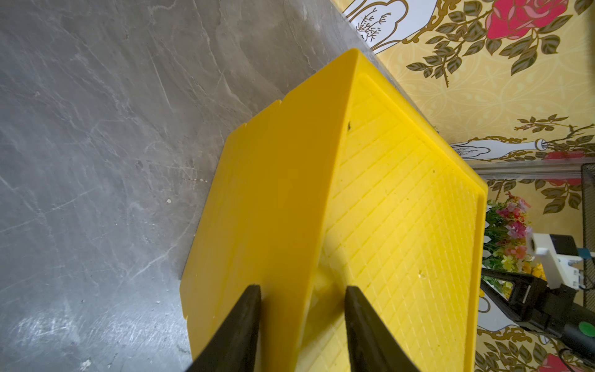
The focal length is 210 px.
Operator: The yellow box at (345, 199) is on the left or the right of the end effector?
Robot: right
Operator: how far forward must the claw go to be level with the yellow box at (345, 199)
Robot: 23 millimeters
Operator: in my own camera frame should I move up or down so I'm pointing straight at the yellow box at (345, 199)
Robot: up
